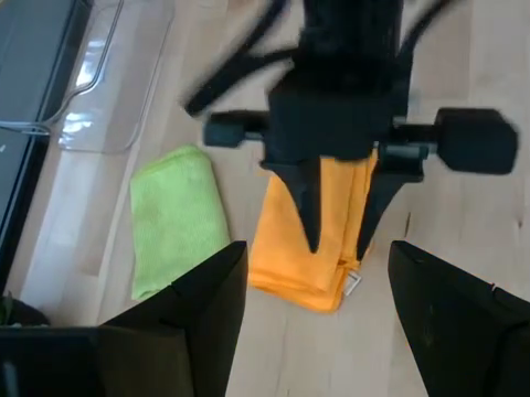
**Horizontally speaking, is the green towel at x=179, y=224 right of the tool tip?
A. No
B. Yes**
A

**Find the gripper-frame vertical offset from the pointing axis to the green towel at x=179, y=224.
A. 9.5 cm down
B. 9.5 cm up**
A

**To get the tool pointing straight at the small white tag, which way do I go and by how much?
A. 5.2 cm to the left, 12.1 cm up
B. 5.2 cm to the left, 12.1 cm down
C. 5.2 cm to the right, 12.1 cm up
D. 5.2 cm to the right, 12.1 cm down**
D

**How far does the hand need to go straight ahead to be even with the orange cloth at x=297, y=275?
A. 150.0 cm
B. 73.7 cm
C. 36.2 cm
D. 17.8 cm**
D

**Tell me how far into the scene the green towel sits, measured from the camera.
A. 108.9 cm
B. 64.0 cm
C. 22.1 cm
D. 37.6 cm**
D

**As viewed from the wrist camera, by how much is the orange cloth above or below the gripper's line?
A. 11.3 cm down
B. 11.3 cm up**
A

